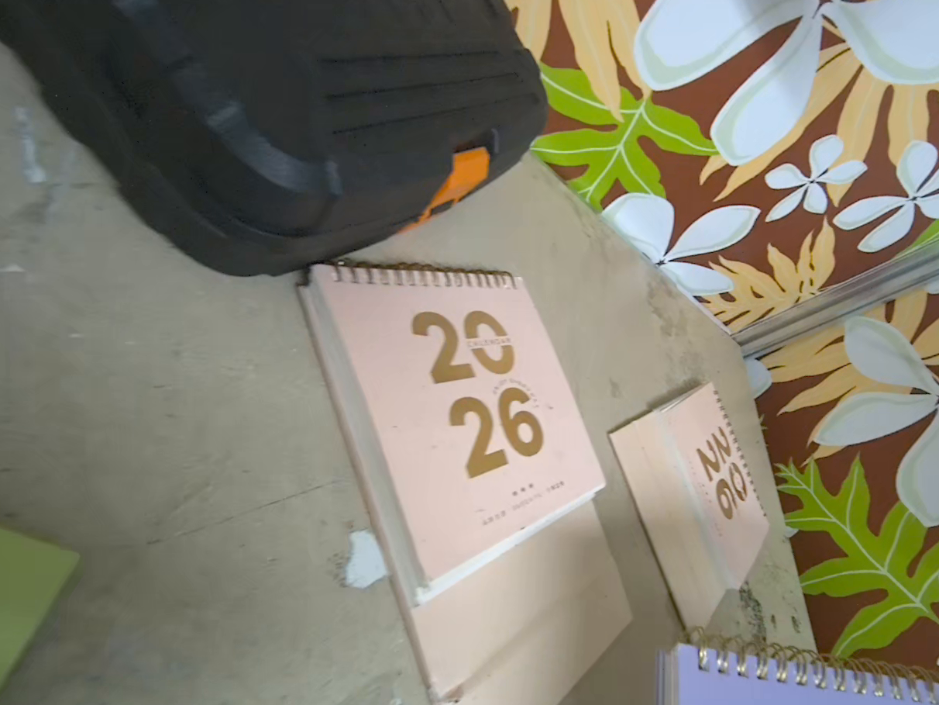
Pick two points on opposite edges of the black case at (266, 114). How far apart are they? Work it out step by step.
Physical size ≈ 20.7 cm
Opposite edges: (56, 114), (545, 114)
Apparent size = 545 - 56 = 489 px
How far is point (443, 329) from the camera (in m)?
0.254
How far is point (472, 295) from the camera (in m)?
0.283
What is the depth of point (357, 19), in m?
0.187
